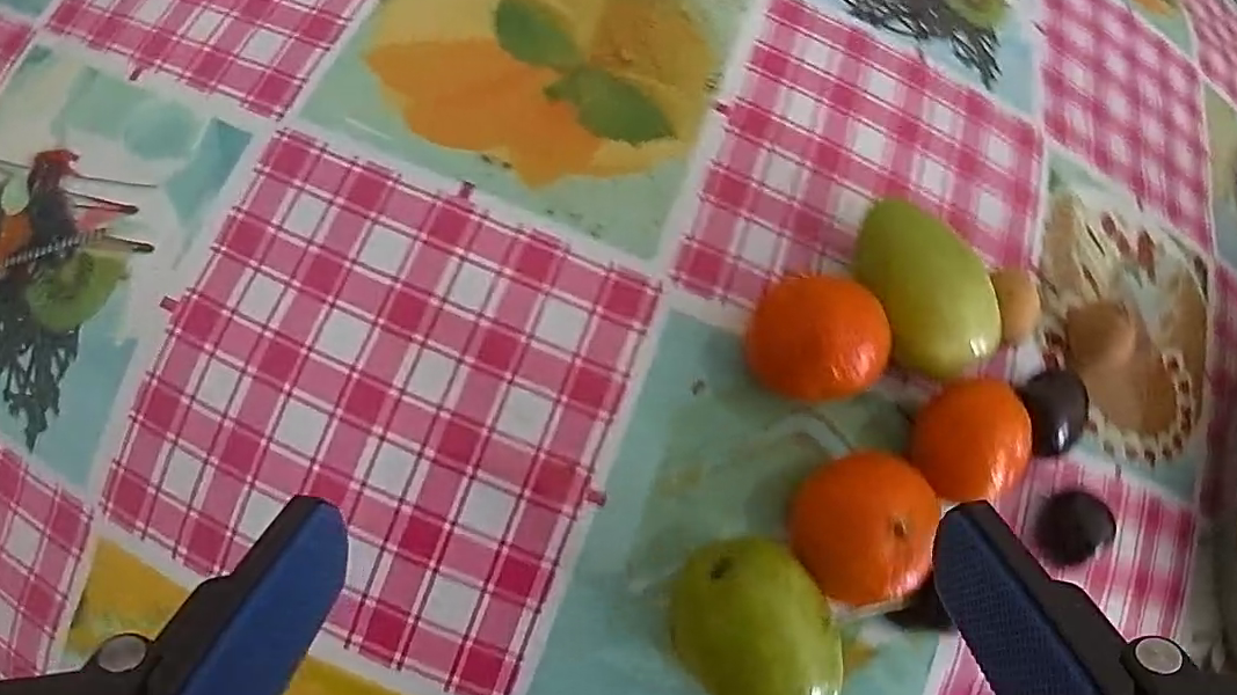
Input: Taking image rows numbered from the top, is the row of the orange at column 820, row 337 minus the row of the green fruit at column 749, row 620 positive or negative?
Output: negative
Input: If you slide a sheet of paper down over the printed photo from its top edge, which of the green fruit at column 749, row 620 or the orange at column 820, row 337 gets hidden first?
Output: the orange
